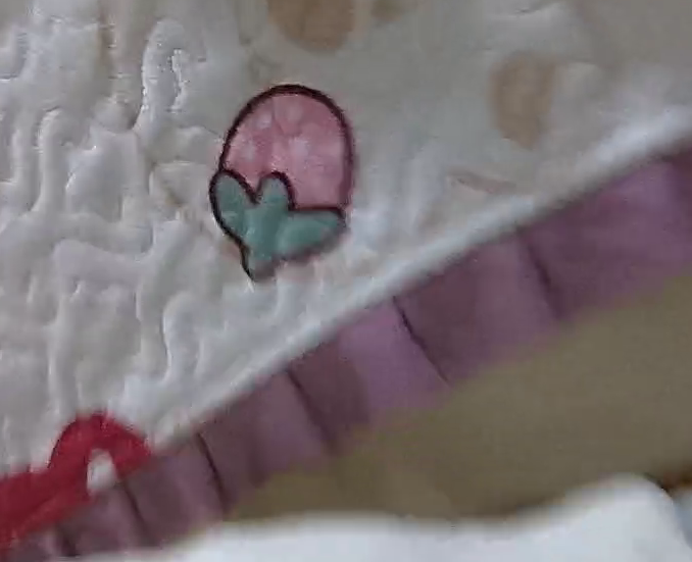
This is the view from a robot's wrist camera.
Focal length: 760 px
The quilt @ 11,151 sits 13 in from the camera.
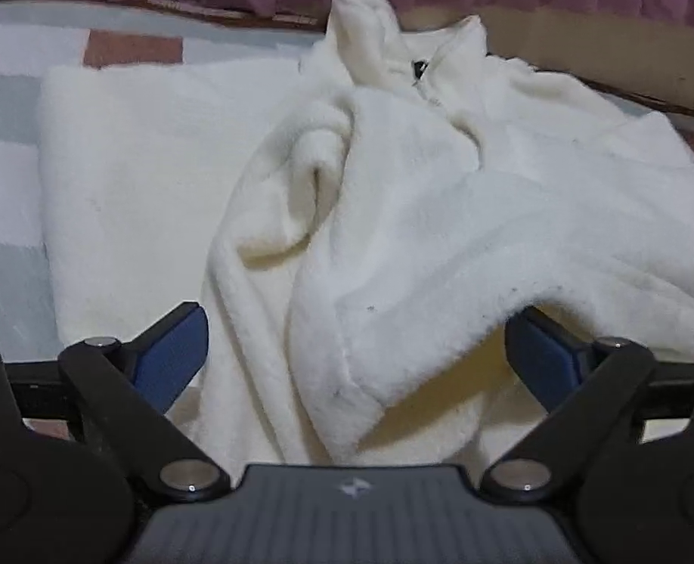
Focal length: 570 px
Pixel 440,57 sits 16 in from the camera.
